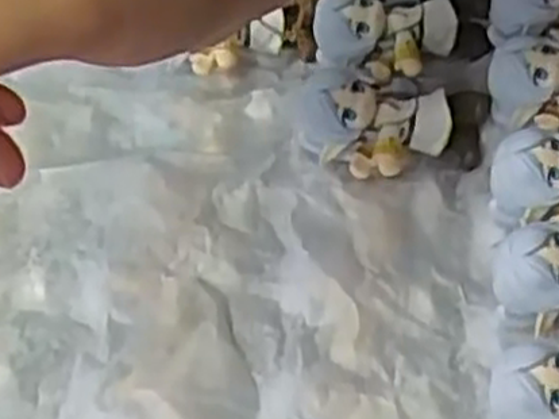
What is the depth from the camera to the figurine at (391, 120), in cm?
34.6
